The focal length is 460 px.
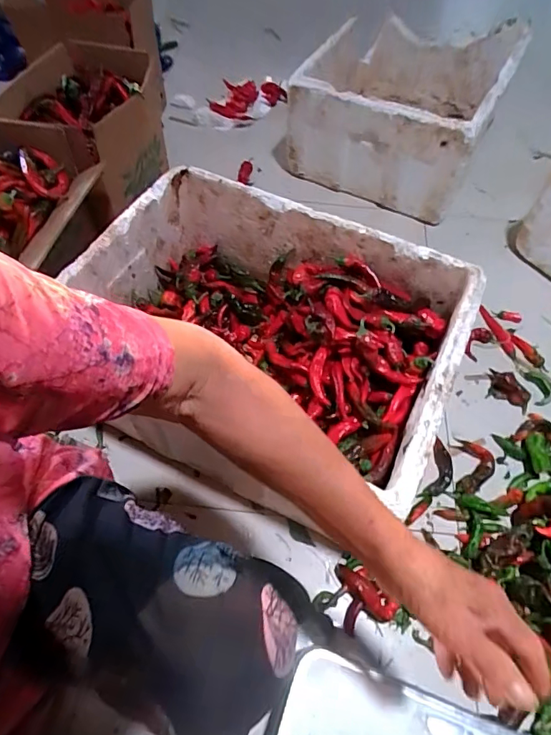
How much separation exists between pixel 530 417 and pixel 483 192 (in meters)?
0.631

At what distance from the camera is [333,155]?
1.086 metres

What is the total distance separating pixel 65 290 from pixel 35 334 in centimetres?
4.3

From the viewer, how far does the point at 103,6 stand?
3.887ft

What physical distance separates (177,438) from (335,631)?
358 mm

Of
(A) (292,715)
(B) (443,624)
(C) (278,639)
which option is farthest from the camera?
(A) (292,715)

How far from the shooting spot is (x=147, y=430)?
722 mm

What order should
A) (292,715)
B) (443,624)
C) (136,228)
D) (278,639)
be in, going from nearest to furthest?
1. (278,639)
2. (443,624)
3. (292,715)
4. (136,228)

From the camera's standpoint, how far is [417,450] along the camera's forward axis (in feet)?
1.837

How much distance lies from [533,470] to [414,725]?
17.57 inches

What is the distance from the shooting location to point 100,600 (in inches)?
12.46

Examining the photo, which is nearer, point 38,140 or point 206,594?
point 206,594

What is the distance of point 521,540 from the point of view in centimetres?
69.7

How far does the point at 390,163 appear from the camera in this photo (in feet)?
3.524

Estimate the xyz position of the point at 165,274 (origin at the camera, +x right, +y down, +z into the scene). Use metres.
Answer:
(-0.215, -0.180, 0.898)

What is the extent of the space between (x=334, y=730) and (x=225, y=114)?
1.415 m

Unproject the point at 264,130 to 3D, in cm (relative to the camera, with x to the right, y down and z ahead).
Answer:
(-2.7, -60.7, 117.9)

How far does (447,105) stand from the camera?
1.473 metres

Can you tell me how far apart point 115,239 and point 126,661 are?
2.111 ft

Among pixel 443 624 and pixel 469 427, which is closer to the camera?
pixel 443 624

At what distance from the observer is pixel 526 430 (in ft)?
2.738

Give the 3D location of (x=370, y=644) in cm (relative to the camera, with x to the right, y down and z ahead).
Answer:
(13.6, 39.5, 65.8)

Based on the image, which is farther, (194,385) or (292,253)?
(292,253)
